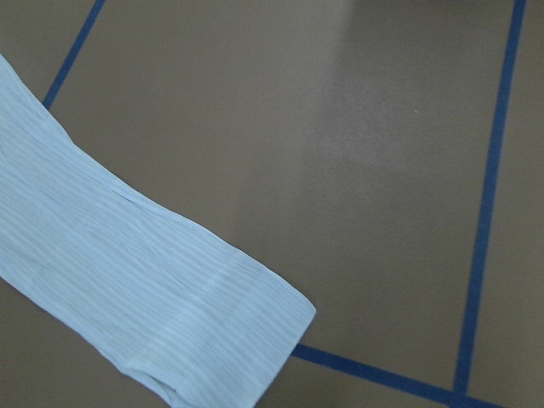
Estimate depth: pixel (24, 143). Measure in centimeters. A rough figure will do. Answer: 36
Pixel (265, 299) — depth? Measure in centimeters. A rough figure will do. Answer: 31
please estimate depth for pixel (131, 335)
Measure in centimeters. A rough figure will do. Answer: 30
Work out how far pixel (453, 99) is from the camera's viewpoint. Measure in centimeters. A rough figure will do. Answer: 35
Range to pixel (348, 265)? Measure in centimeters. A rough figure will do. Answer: 31
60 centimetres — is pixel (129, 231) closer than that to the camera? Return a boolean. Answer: true
